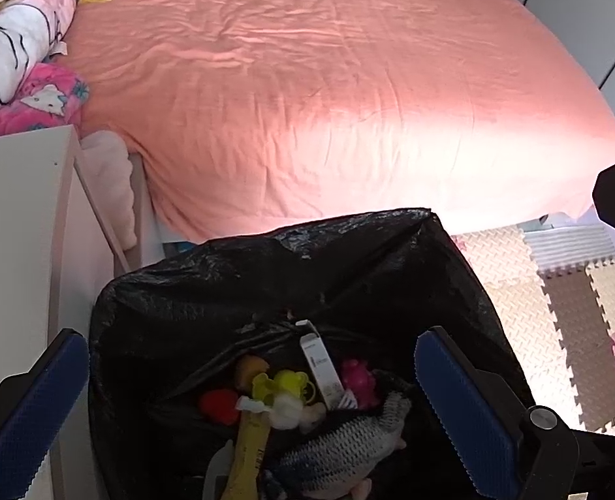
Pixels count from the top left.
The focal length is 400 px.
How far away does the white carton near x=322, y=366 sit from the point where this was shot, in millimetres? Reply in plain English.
In this image, the depth of the white carton near x=322, y=366 is roughly 465 millimetres.
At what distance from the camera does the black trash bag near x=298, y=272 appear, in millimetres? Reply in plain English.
From the lens, the black trash bag near x=298, y=272 is about 371 millimetres away.
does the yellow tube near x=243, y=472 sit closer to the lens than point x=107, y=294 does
nope
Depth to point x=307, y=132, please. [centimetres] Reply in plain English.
The depth of point x=307, y=132 is 73.2 centimetres.
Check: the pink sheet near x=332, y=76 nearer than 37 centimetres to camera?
nope
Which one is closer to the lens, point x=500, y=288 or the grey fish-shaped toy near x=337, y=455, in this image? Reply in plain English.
Between the grey fish-shaped toy near x=337, y=455 and point x=500, y=288, the nearer to the camera turns out to be the grey fish-shaped toy near x=337, y=455.
